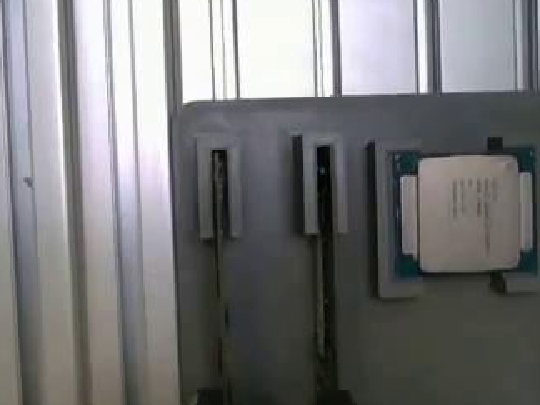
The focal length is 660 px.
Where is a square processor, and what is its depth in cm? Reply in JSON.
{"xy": [474, 212], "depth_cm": 23.7}
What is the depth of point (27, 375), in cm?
25.8
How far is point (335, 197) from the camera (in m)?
0.221
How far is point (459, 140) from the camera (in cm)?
25.0
